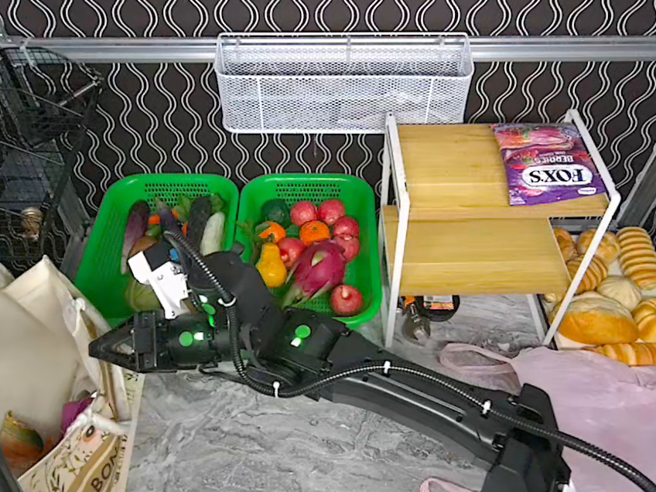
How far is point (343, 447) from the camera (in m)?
0.92
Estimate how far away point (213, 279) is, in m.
0.53
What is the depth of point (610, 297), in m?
1.05
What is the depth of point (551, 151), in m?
0.81
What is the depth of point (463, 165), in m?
0.84
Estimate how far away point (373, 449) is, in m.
0.92
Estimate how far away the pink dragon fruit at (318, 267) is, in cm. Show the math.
True size ≈ 11.4 cm
Endpoints: (296, 289), (340, 245)
Size in pixels = √((340 − 296)² + (289 − 245)²) = 62 px
Focal length ≈ 580 px
Depth = focal length × true size ÷ size in pixels = 580 × 11.4 ÷ 62 = 106.6 cm
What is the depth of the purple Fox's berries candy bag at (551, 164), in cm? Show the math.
True size ≈ 12.5 cm
Endpoints: (505, 164), (597, 164)
Size in pixels = 597 − 505 = 92 px
Depth = focal length × true size ÷ size in pixels = 580 × 12.5 ÷ 92 = 78.8 cm
